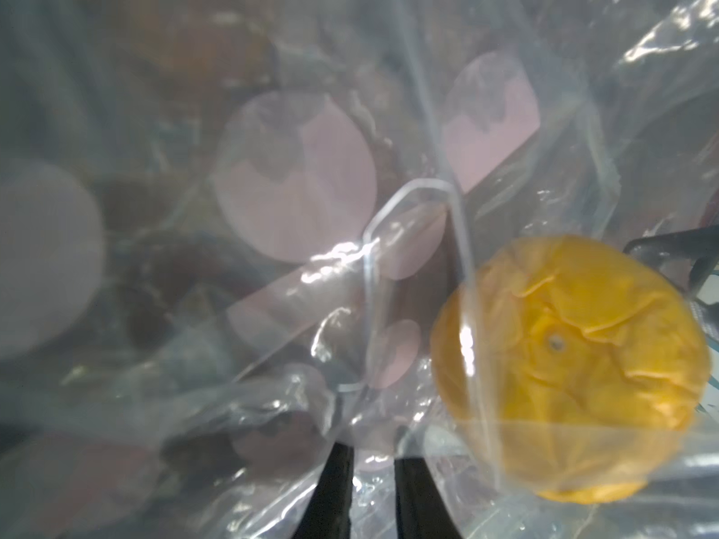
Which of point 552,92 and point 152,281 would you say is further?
point 552,92

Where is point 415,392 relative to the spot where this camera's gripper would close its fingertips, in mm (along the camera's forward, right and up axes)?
(22, 17, 5)

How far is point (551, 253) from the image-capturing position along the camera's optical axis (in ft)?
0.278

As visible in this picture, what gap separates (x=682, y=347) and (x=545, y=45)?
85 millimetres

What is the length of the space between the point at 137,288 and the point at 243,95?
39mm

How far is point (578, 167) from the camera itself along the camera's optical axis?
114 millimetres

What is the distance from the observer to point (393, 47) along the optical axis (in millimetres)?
66

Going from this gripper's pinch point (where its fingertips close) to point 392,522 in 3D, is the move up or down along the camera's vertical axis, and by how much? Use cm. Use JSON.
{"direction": "down", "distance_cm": 6.6}

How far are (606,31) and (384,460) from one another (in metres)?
0.166

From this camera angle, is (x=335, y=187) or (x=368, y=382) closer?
(x=335, y=187)

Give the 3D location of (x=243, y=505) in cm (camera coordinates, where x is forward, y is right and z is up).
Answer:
(9.5, -3.5, -6.8)

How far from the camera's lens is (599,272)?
0.078 metres

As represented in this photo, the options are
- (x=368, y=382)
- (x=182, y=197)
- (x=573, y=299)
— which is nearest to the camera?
(x=182, y=197)

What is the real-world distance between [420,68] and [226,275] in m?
0.063

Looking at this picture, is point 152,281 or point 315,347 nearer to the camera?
point 152,281

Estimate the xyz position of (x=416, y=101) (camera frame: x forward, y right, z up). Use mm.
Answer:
(72, 14, 38)

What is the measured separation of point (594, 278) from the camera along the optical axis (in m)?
0.078

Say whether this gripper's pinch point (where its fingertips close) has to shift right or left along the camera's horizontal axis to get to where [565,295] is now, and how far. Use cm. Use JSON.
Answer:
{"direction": "right", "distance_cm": 5.1}

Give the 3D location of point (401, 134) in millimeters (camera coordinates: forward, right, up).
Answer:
(74, 11, 31)

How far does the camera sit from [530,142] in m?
0.097

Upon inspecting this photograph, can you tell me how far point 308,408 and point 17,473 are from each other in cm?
6.0

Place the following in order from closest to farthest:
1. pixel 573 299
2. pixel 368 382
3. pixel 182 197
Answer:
pixel 182 197 → pixel 573 299 → pixel 368 382

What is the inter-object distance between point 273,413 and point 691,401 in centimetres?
10.7

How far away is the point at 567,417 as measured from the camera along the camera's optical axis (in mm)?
72

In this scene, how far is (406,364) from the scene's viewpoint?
11.1cm

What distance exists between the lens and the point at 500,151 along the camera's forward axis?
93 mm

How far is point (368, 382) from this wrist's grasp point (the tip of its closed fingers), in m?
0.016
